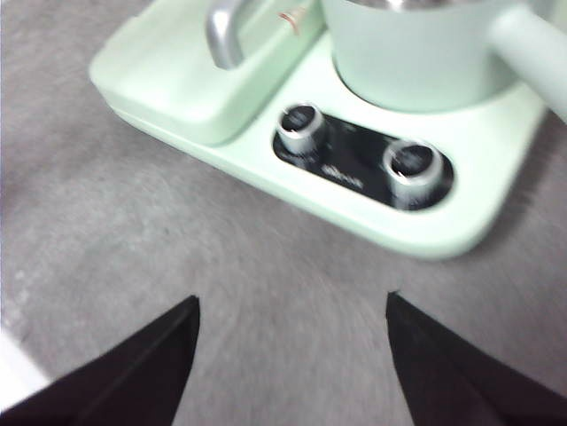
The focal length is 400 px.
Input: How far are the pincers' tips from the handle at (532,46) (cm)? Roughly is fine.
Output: 19 cm
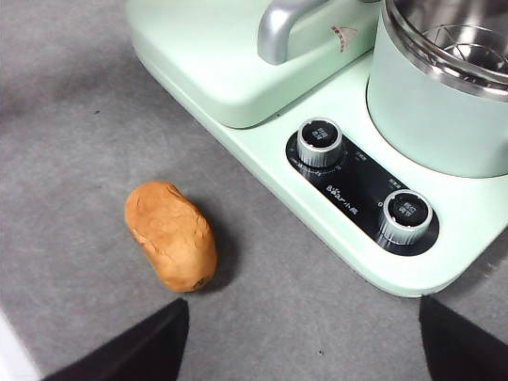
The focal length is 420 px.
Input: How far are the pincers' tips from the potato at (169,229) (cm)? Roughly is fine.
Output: 21 cm
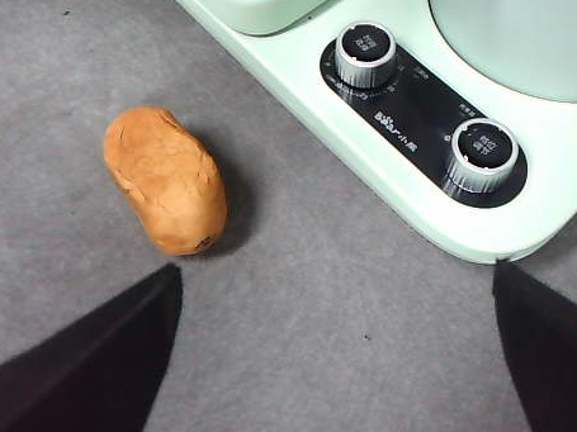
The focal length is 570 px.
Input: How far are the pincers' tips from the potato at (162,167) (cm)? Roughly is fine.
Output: 21 cm
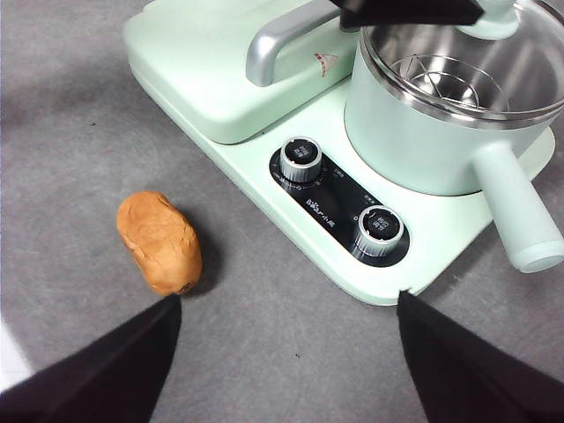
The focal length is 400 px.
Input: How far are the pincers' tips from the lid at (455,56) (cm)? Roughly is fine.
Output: 30 cm
